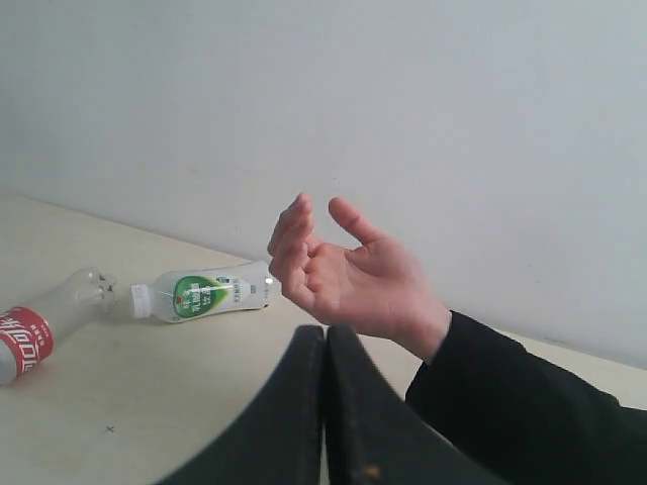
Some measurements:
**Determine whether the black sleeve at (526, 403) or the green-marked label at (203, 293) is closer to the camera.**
That would be the black sleeve.

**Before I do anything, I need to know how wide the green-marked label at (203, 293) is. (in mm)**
I'd put it at 62 mm.

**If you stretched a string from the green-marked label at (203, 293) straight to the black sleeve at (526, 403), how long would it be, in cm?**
I'd say 42.8 cm.

